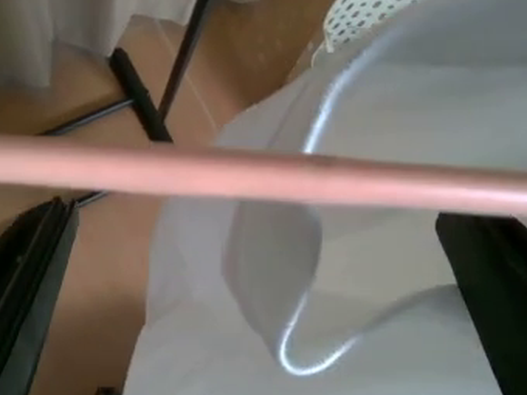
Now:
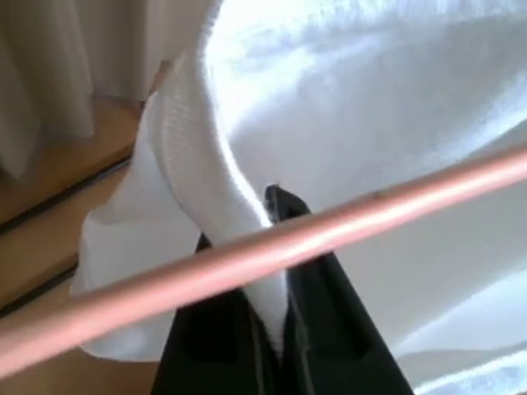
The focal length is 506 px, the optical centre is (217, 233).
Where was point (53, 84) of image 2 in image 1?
[6, 25]
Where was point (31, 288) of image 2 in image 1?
out of view
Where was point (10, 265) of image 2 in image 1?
out of view
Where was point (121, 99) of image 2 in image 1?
[84, 51]
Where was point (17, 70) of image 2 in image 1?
out of view
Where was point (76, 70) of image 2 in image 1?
[34, 12]
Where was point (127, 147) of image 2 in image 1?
[87, 104]
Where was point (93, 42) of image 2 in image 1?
out of view
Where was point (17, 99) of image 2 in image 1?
out of view
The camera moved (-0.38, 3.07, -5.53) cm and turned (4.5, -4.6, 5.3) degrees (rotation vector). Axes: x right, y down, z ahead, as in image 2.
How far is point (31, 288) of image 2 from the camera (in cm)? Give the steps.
Same point in image 1: out of view, so can't triangulate
Depth ≈ 109.7 cm
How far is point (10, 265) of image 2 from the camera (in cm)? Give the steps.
Same point in image 1: out of view, so can't triangulate
Depth ≈ 110.7 cm
